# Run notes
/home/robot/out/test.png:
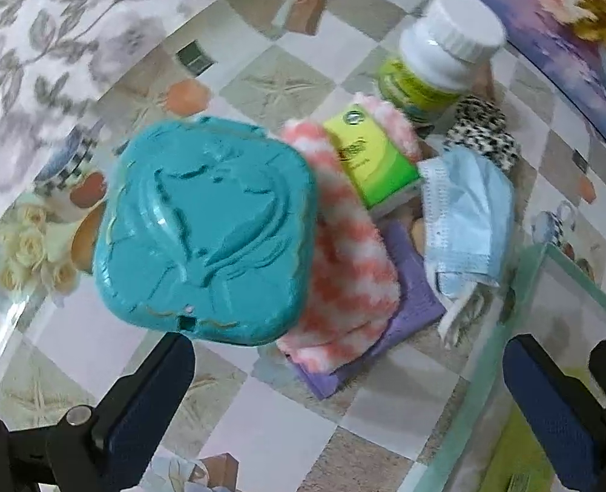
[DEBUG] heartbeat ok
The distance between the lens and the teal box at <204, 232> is 5.0 inches.
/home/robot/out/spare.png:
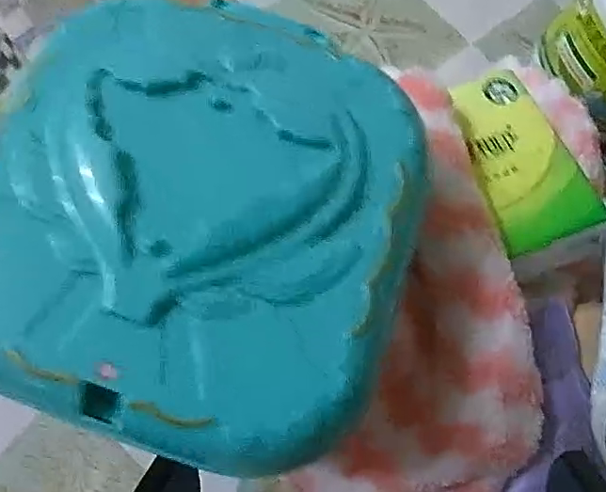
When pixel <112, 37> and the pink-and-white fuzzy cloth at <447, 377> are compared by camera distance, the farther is the pink-and-white fuzzy cloth at <447, 377>.
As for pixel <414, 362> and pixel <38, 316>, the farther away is pixel <414, 362>.
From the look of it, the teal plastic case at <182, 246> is 3.4 inches from the camera.
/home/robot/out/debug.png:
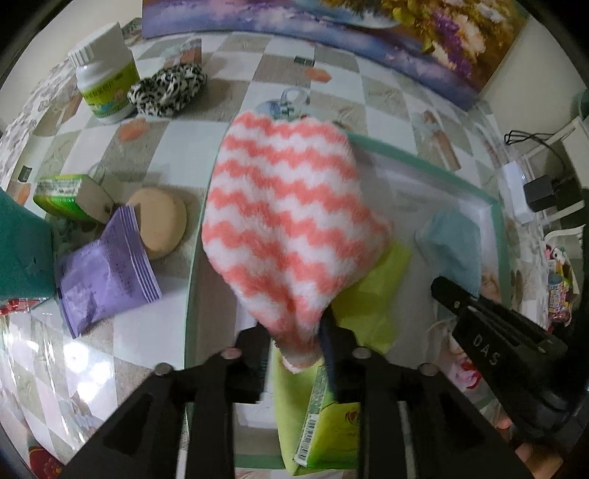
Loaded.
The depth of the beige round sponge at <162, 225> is 4.9 inches.
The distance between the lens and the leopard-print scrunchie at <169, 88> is 4.8 inches.
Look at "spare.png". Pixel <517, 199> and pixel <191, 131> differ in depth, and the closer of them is pixel <191, 131>.
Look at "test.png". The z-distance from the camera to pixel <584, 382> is 9.5 inches.
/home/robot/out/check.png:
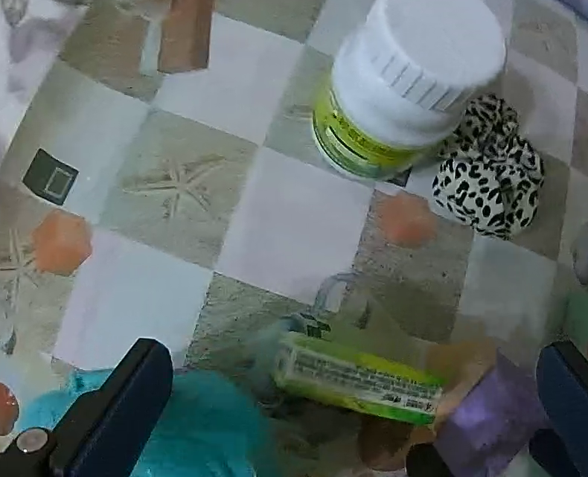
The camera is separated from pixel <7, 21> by 8.5 inches.
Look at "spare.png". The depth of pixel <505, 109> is 6.6 inches.
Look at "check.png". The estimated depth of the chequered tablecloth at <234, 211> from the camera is 8.6 inches.
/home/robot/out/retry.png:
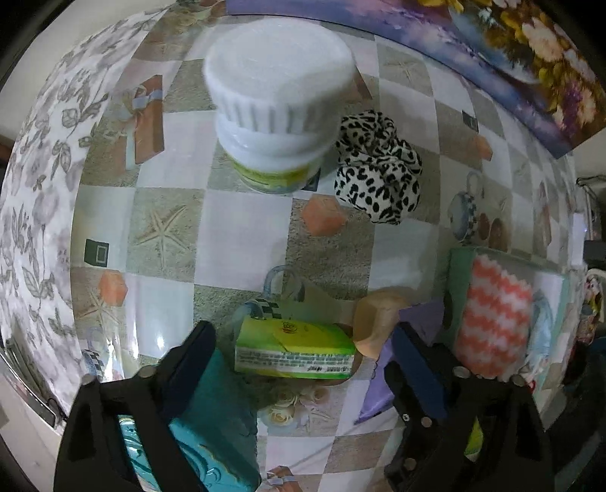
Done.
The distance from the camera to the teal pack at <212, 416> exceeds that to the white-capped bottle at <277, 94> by 1.4 inches.
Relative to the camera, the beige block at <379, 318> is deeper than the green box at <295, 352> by 1.6 inches.
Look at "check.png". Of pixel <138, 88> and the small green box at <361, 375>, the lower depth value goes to the small green box at <361, 375>.
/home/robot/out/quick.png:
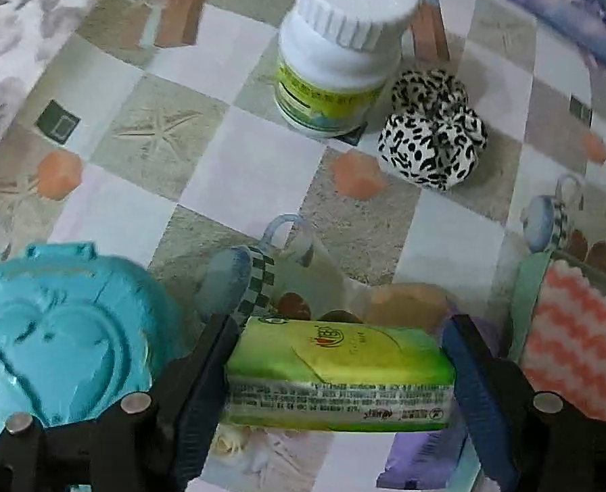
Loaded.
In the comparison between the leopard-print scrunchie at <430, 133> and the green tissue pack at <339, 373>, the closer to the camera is the green tissue pack.
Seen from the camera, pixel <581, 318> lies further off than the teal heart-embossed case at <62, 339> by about 2.8 inches.
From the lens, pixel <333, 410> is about 4.0 inches away.
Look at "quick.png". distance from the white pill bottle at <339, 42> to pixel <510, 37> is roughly 8.4 inches
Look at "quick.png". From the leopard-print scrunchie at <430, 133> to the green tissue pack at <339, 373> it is 5.3 inches.
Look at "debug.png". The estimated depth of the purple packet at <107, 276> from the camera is 4.0 inches.
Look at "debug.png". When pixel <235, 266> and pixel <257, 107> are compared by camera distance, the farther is pixel <257, 107>.
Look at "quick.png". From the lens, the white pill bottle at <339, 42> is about 6.0 inches away.
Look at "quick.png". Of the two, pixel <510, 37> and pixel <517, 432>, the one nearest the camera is pixel <517, 432>.
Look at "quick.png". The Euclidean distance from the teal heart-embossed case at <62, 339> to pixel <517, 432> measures 5.0 inches.
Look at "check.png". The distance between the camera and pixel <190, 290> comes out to 8.3 inches.
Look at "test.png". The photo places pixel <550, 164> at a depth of 11.5 inches.
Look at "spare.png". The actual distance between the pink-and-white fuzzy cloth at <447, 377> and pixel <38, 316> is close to 3.5 inches.
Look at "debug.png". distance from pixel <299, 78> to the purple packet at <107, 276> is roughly 9.9 inches
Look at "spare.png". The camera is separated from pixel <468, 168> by 5.7 inches.
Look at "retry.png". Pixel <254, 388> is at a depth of 6.3 inches.
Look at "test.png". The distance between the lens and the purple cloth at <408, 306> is 7.9 inches.
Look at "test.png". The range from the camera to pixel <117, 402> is 2.9 inches.
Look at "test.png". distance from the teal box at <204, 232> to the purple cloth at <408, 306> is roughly 4.9 inches
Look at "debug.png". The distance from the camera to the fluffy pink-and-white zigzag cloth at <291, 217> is 4.2 inches.
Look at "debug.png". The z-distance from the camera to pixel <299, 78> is 7.5 inches.
